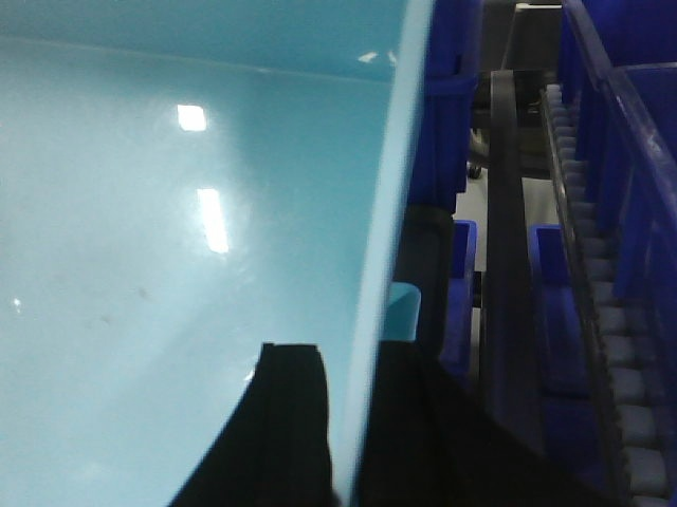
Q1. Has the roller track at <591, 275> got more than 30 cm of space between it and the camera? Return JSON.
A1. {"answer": true}

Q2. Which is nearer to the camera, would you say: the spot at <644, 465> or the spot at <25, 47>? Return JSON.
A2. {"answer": "spot at <25, 47>"}

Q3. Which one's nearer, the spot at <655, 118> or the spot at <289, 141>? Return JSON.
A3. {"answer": "spot at <289, 141>"}

